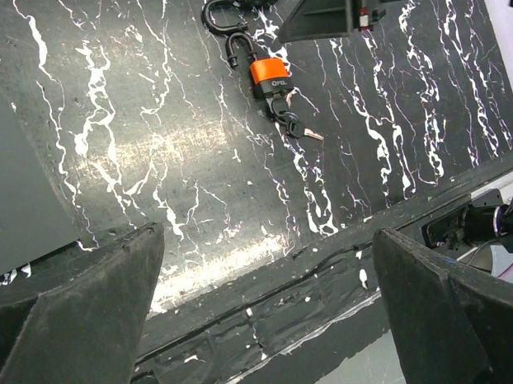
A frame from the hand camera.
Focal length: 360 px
How far apart sideways are the gripper tips and the key at (x=297, y=130), and in what direction?
1. 1.3 inches to the right
2. 1.3 inches to the left
=> 1. 1.3 inches to the right
The black shackle at (x=236, y=27): how far in front of the fingers, along the direction the hand points?
1. 13.4 inches
2. 25.8 inches
3. 7.0 inches
=> 1. 13.4 inches
Lateral offset direction of the black shackle at (x=236, y=27) relative to the TCP: left or right?
1. right
2. left
=> 2. left
